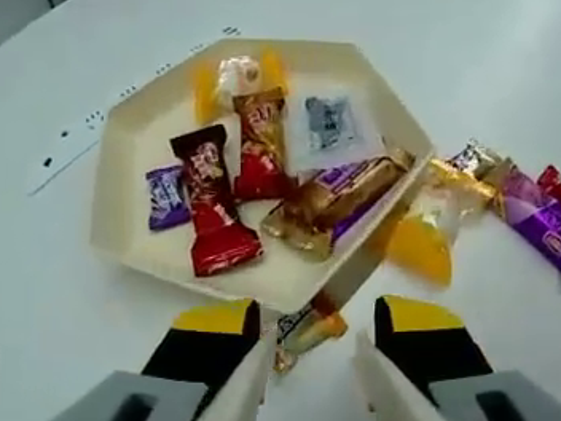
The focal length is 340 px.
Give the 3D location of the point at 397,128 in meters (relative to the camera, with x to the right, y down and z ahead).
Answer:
(0.071, -0.048, 0.190)

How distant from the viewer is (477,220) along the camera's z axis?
0.567ft

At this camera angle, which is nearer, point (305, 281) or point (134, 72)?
point (305, 281)

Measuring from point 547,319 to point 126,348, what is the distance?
228 millimetres

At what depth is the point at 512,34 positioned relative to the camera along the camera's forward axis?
0.267 m

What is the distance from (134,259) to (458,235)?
18.1 centimetres

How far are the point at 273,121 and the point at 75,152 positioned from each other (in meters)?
0.179

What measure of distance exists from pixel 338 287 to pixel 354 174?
61 millimetres

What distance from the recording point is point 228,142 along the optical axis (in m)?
0.224

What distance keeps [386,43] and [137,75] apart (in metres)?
0.249

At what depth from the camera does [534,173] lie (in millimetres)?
180

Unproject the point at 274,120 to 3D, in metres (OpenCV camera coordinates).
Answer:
(-0.004, -0.058, 0.213)

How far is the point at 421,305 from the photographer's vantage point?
0.314ft

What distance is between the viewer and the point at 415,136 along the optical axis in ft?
0.583

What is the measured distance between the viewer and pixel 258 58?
0.818 ft

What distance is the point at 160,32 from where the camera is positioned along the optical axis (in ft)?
1.140

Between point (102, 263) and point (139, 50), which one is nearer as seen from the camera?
point (102, 263)

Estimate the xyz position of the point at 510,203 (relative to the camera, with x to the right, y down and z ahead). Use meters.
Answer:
(0.133, 0.001, 0.163)

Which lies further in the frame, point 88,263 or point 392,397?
point 88,263

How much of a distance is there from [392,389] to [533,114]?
0.838ft

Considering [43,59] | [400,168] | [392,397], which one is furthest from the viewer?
[43,59]

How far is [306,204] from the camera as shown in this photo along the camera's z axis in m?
0.176

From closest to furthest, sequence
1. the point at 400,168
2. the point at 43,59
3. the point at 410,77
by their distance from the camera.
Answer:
the point at 400,168, the point at 410,77, the point at 43,59
